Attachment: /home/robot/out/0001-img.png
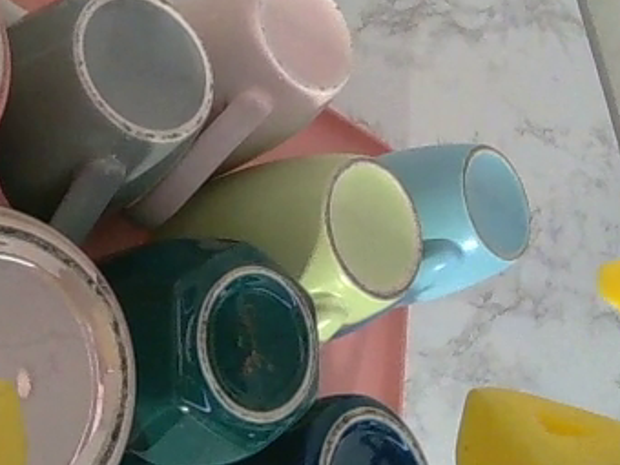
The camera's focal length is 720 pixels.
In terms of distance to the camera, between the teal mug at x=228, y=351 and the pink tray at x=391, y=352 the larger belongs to the pink tray.
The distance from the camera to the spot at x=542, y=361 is 21.9 inches.
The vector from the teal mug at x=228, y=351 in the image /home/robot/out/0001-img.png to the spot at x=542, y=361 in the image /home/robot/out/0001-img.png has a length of 15.9 inches.
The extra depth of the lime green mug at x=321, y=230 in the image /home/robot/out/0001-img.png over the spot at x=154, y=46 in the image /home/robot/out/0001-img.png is 1.5 inches.
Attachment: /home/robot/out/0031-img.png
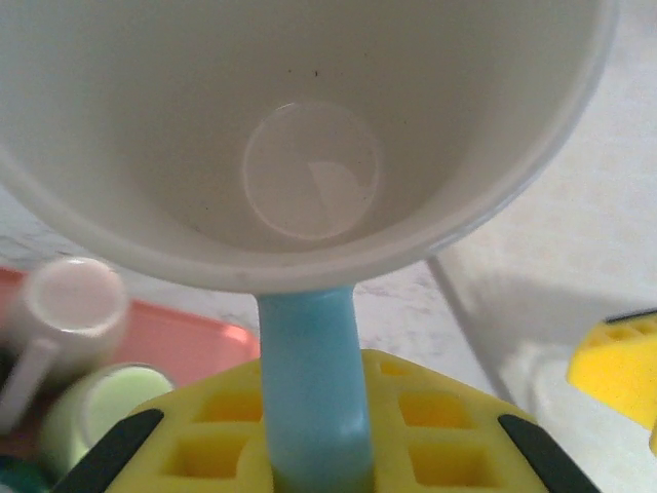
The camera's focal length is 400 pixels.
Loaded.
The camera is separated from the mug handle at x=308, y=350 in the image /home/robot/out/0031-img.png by 2.2 inches.
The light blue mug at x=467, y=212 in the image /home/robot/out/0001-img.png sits 12.9 inches from the camera.
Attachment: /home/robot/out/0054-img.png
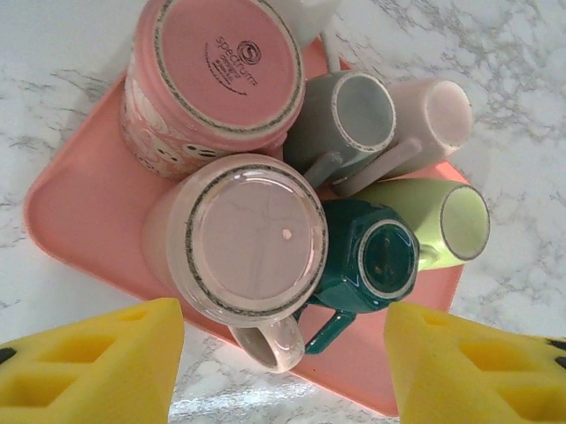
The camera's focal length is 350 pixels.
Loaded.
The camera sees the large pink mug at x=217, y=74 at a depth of 6.3 inches.
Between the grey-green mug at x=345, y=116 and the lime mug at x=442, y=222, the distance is 4.1 inches.
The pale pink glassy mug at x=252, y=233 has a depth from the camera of 6.4 inches.
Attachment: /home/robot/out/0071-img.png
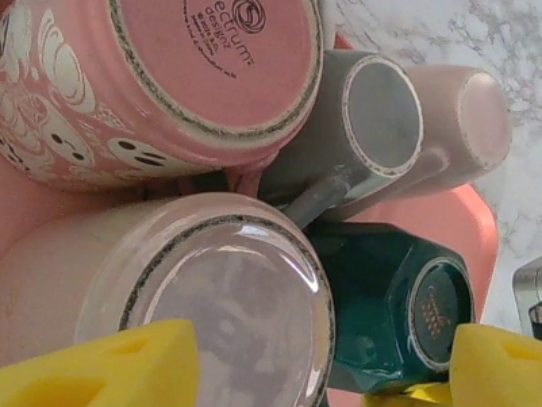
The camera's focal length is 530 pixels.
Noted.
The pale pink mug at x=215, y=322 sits 5.8 inches from the camera.
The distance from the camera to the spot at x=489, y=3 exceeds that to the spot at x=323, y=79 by 11.0 inches.
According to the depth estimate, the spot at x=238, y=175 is 7.2 inches from the camera.
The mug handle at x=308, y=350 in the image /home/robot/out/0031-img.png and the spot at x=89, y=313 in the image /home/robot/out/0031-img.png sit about 9.5 inches from each other.
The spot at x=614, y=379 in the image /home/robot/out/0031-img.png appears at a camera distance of 6.9 inches.
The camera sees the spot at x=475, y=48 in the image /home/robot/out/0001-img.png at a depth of 23.2 inches.
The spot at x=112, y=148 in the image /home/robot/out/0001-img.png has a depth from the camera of 8.4 inches.
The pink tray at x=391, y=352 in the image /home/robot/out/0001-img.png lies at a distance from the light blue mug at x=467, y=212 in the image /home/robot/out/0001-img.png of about 5.1 inches.
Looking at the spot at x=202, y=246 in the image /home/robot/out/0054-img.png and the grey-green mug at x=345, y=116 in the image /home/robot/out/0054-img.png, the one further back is the grey-green mug at x=345, y=116 in the image /home/robot/out/0054-img.png.
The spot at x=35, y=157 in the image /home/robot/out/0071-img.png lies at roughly 8.0 inches from the camera.
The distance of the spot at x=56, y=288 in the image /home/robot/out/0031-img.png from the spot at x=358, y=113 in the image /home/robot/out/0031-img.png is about 8.7 inches.
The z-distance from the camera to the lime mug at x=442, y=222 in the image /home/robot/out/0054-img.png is 9.5 inches.
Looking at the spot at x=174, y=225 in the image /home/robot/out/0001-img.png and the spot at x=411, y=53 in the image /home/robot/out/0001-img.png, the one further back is the spot at x=411, y=53 in the image /home/robot/out/0001-img.png.
